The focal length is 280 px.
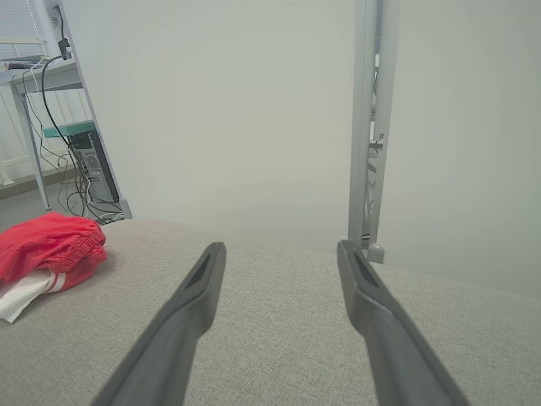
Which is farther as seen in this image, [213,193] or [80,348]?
[213,193]

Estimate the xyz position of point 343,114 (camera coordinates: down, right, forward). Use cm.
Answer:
(-18.4, 15.3, 59.7)

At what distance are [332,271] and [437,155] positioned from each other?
33.7cm

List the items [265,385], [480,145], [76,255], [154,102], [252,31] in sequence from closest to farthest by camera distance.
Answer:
[265,385] → [76,255] → [480,145] → [252,31] → [154,102]

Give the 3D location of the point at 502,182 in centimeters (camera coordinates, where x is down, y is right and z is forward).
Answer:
(-3.7, 42.3, 49.4)

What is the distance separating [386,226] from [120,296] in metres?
0.549

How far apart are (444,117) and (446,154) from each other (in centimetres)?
6.9

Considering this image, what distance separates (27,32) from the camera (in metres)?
2.329

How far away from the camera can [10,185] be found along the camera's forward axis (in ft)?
7.467

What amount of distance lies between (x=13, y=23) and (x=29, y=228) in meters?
2.875

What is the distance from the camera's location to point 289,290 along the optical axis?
34.0cm

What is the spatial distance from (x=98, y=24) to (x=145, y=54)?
0.679 feet

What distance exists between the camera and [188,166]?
900mm

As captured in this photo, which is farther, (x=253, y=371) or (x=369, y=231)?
(x=369, y=231)

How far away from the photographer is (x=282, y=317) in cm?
29.7

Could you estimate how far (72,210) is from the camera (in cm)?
179.3

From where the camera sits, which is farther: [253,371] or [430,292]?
[430,292]

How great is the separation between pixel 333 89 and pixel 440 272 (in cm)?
46.6

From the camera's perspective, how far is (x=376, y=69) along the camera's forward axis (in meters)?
0.549

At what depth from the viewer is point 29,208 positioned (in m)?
1.934

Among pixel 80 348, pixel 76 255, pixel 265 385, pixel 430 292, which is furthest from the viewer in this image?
pixel 76 255

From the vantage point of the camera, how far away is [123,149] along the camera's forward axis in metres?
1.048

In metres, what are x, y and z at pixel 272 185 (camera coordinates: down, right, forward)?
(-0.044, 0.005, 0.757)
